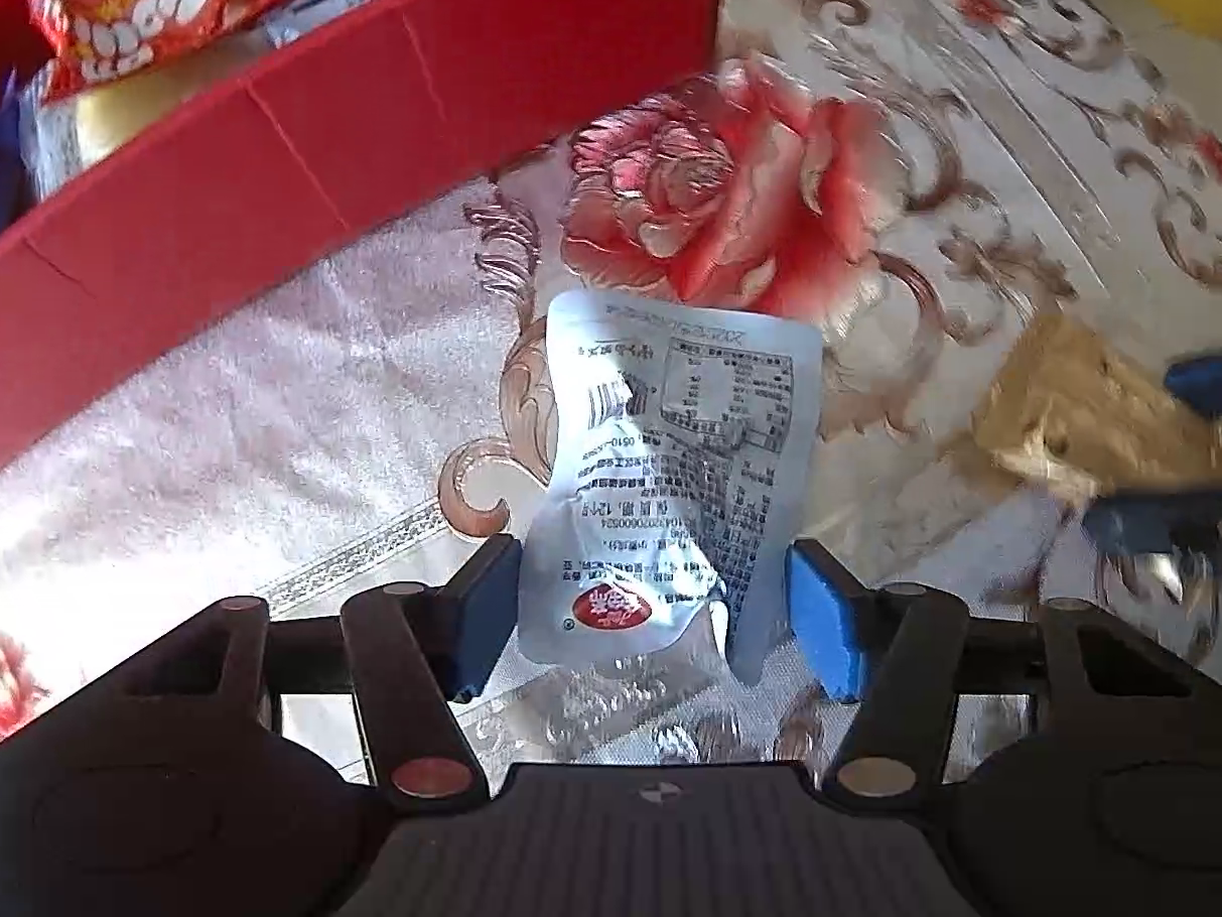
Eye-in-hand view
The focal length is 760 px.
Give me the range from the camera to the flowered tablecloth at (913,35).
A) 10.6 cm
B) 21.5 cm
C) 43.7 cm
B)

How wide must the gripper open to fit around the silver snack pouch?
A) 10.7 cm
B) 5.2 cm
B)

Roughly how far is the silver snack pouch at (671,477) from the flowered tablecloth in the actual scene?
A) 9.7 cm
B) 28.7 cm
C) 16.7 cm
D) 49.6 cm
C)

the depth at the silver snack pouch?
A) 4.0 cm
B) 14.8 cm
C) 7.7 cm
D) 2.1 cm
B)

